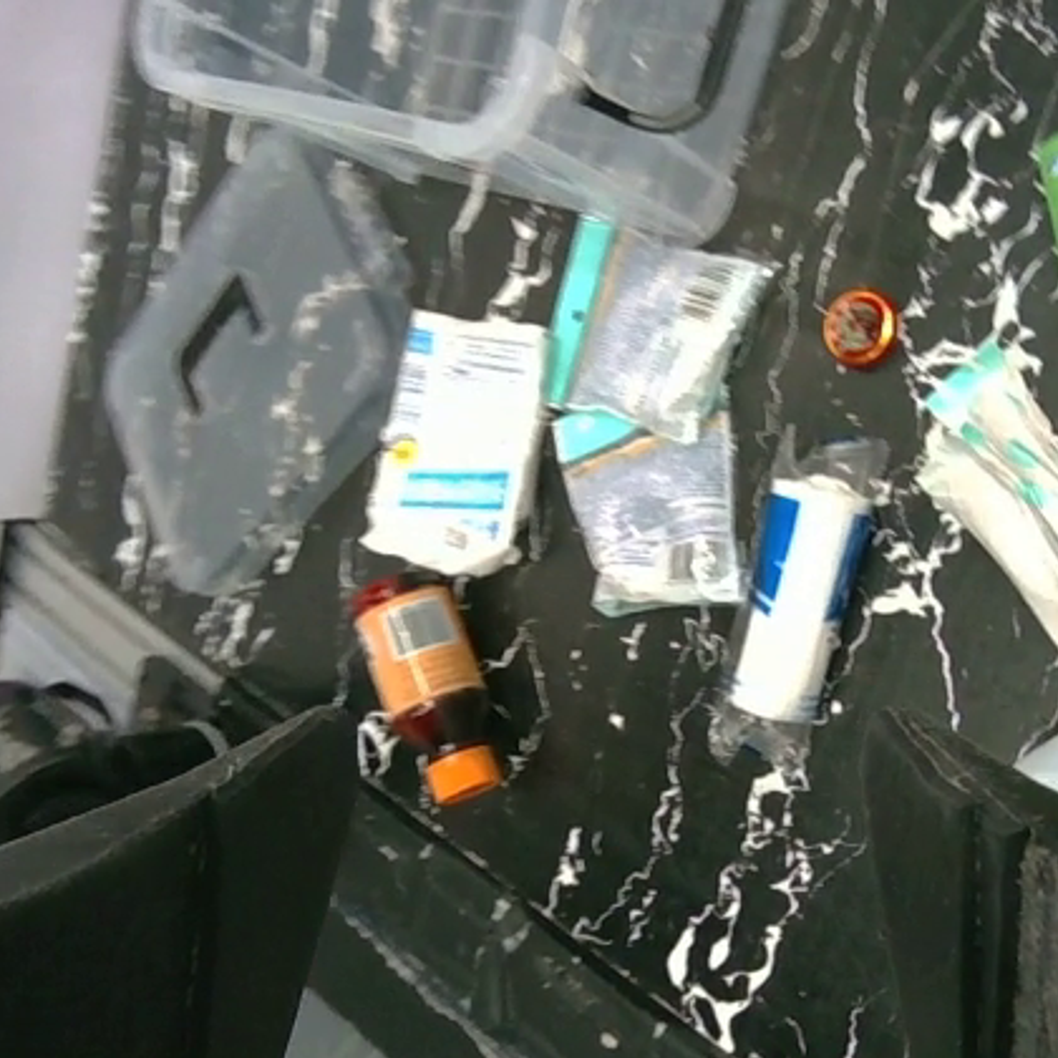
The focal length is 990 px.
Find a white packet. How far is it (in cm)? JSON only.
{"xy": [462, 442], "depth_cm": 43.4}
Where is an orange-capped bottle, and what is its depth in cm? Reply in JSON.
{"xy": [411, 631], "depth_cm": 42.3}
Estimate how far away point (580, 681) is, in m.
0.419
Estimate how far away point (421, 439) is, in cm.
44.8
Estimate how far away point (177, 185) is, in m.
0.583
